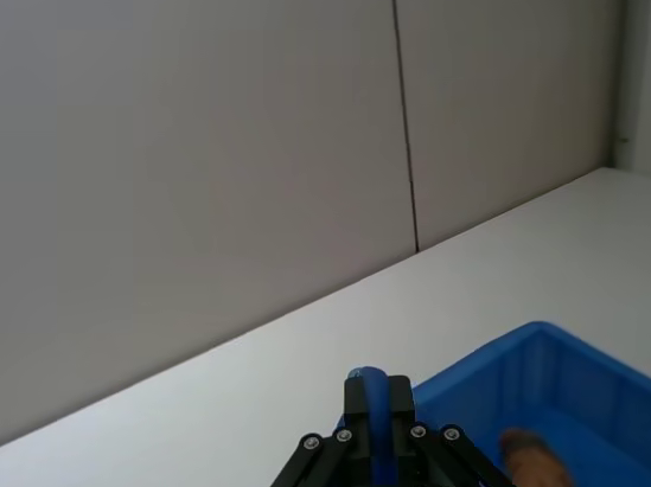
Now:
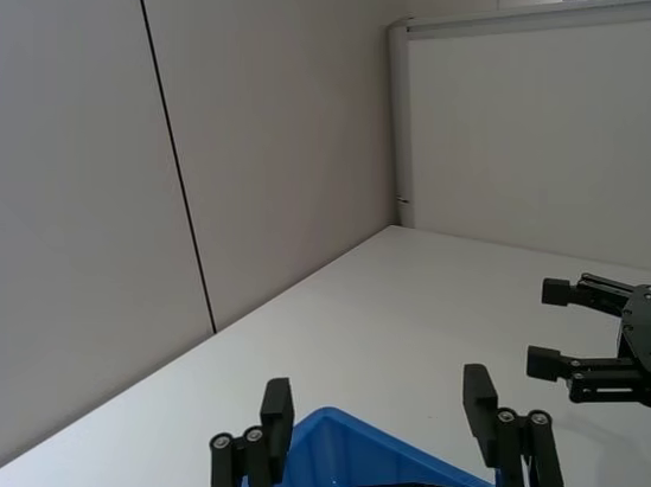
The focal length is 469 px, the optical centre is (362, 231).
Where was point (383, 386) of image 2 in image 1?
[592, 322]
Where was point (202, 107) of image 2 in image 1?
[427, 28]
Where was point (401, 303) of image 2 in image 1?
[614, 245]
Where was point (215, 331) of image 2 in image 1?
[418, 250]
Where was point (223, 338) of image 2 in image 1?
[429, 255]
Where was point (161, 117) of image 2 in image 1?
[391, 38]
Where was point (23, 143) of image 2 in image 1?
[283, 60]
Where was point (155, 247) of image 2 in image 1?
[376, 163]
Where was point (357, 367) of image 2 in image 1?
[563, 300]
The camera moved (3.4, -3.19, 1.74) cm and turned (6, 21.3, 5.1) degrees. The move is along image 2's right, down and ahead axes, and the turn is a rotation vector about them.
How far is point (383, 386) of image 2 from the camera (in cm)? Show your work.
Match in image 1: (592, 322)
Lens distortion: small
Corrected for the turn = (592, 322) rotated by (-6, -21.3, -5.1) degrees = (413, 350)
Shift in y = 350 - 386 = -36 px
Pixels from centre = 350 - 231 = 119 px
Depth = (focal length * move down - pixels from centre * move ahead) / shift = (469 * (-3.19) - 119 * 1.74) / (-36) = (-1496.11 - 207.06) / (-36) = -1703.17 / (-36) = 47.3 cm
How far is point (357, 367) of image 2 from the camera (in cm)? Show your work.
Match in image 1: (563, 300)
Lens distortion: small
Corrected for the turn = (563, 300) rotated by (-6, -21.3, -5.1) degrees = (386, 334)
Shift in y = 334 - 367 = -33 px
Pixels from centre = 334 - 231 = 103 px
Depth = (focal length * move down - pixels from centre * move ahead) / shift = (469 * (-3.19) - 103 * 1.74) / (-33) = (-1496.11 - 179.22) / (-33) = -1675.33 / (-33) = 50.8 cm
